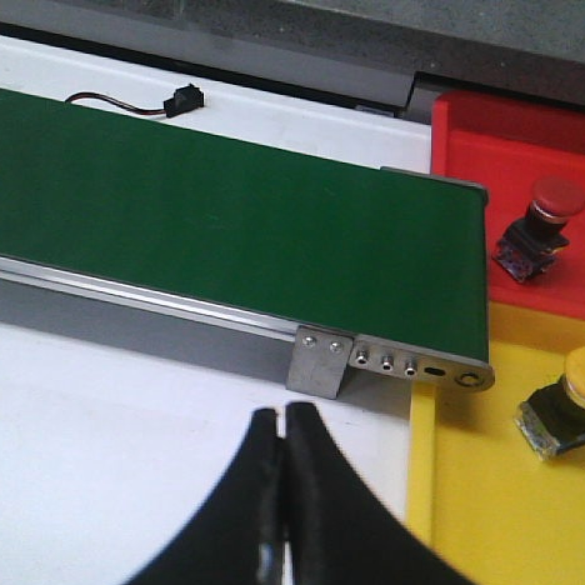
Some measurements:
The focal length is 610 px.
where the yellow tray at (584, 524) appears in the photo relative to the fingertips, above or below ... Below.
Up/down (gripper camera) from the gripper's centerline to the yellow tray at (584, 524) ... Down.
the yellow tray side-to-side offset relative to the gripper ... 0.174 meters to the right.
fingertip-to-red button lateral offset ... 0.191 meters to the right.
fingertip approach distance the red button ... 0.314 meters.
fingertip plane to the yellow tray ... 0.185 meters.
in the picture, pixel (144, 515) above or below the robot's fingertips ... Below.
